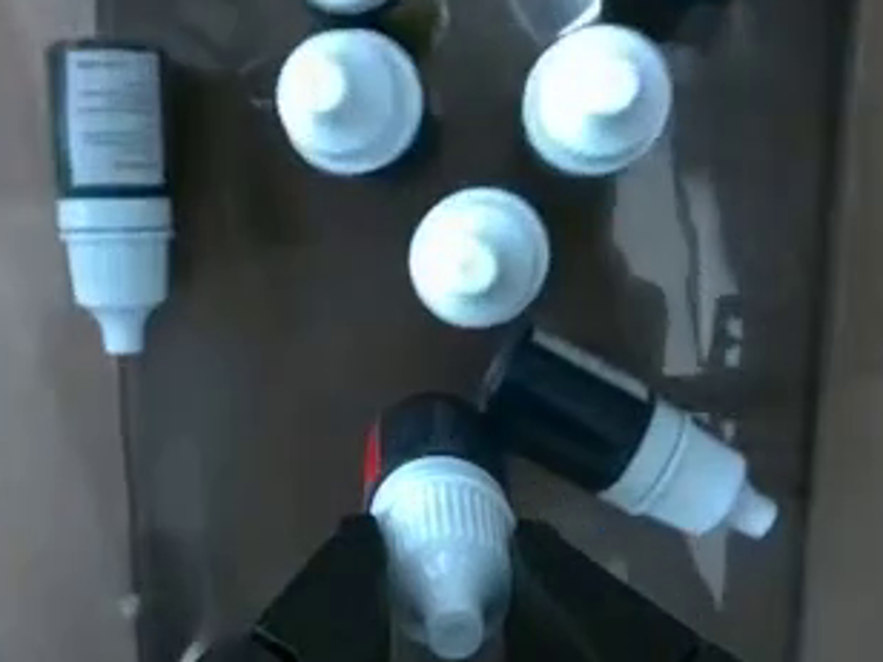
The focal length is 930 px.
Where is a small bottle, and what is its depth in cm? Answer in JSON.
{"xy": [577, 414], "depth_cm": 13.5}
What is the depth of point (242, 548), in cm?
17.3
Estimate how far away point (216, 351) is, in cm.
16.7
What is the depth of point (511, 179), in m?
0.15
